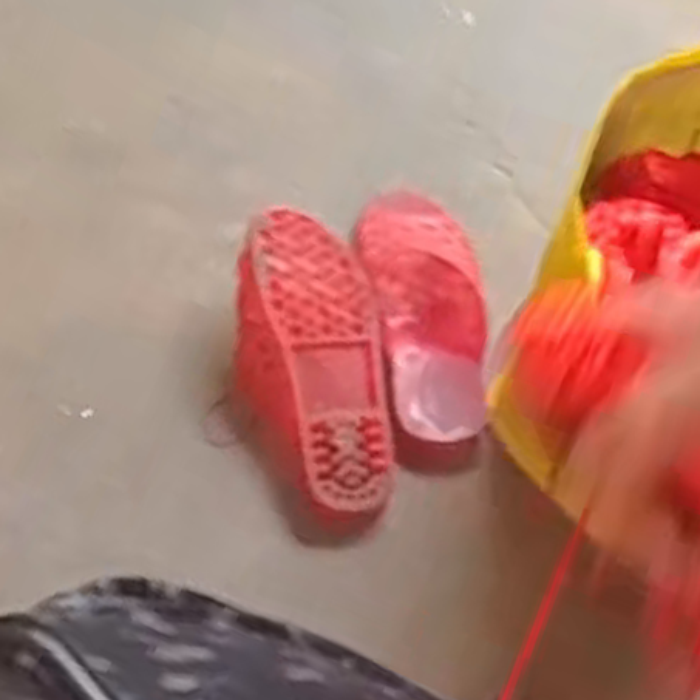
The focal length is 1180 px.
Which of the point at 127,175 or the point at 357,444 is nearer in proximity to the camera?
the point at 357,444

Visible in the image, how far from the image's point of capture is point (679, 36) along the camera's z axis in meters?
1.26

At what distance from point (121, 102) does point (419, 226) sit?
291 mm

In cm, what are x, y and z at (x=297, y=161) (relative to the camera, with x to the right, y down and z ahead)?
(-4.5, -16.3, 102.3)

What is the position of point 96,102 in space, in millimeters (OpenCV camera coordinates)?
(-217, -212, 1012)

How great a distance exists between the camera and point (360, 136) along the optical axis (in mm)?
1032

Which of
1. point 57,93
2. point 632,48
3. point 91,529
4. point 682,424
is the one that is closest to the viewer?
point 682,424

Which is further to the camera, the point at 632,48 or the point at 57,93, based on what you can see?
the point at 632,48

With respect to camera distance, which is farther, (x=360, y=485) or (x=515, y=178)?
(x=515, y=178)

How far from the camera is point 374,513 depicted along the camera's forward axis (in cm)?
83.3

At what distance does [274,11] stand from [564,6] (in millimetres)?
371

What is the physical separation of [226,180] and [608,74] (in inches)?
20.52

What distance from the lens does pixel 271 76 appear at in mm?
1050

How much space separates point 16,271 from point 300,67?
0.31m

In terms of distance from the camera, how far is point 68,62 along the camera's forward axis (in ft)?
3.35

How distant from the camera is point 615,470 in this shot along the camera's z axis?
1.138 ft

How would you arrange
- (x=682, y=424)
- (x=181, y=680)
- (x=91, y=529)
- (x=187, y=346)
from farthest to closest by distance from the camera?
(x=187, y=346) → (x=91, y=529) → (x=181, y=680) → (x=682, y=424)

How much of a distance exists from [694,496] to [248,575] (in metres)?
0.52

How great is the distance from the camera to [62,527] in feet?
2.69

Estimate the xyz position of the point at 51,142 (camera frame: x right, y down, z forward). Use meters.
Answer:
(-0.253, -0.176, 1.001)

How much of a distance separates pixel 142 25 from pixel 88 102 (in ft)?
0.30

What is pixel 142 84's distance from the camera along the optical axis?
3.381 ft

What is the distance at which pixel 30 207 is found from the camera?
96.8 centimetres
